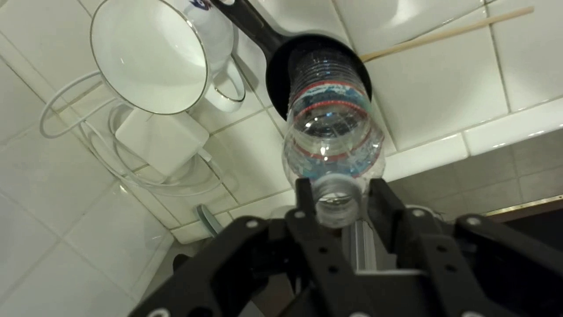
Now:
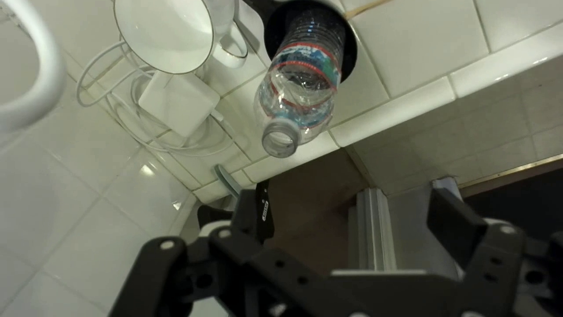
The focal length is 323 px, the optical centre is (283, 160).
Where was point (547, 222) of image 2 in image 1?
hidden
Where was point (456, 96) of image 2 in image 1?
[469, 154]
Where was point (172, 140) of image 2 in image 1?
[151, 175]
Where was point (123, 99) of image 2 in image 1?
[98, 129]
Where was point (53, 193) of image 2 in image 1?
[0, 237]
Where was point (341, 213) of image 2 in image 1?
hidden
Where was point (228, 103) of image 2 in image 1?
[217, 140]
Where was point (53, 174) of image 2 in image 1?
[3, 214]
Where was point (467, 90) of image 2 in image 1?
[481, 149]
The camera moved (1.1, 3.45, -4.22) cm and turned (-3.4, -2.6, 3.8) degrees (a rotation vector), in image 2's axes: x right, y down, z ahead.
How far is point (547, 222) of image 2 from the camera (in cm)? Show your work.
In image 1: hidden, so can't triangulate
Depth by eye ~ 140.8 cm
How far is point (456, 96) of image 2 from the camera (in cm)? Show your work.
In image 1: (469, 154)
Lens distortion: small
Corrected for the turn = (469, 154) rotated by (3.4, 2.6, -3.8) degrees = (488, 121)
Disparity in x = 488 - 456 = 32 px
Pixels from centre = 488 - 283 = 205 px
Depth = (focal length * move right - pixels from centre * move ahead) / disparity = (323 * 1.1 - 205 * (-4.22)) / 32 = (355.3 - (-865.1)) / 32 = 1220.4 / 32 = 38.1 cm
